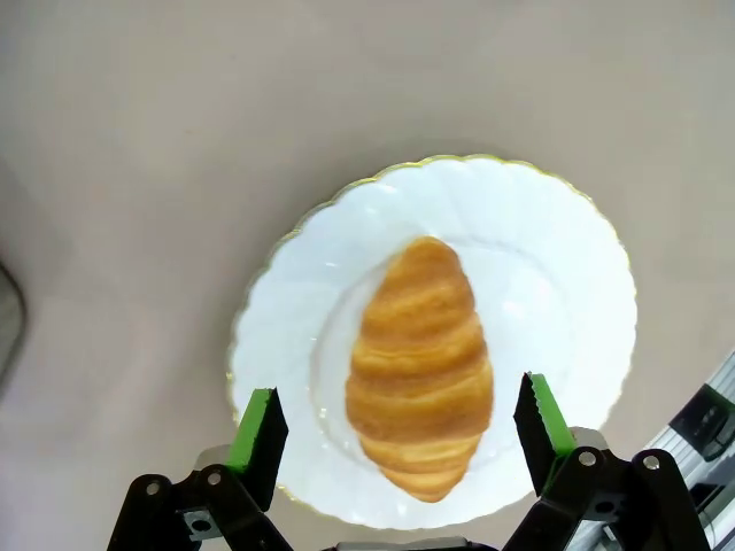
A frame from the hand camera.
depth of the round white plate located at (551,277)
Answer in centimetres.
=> 19.6 centimetres
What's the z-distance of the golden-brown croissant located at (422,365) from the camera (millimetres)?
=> 168 millimetres
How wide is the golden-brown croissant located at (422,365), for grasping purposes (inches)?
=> 2.6 inches
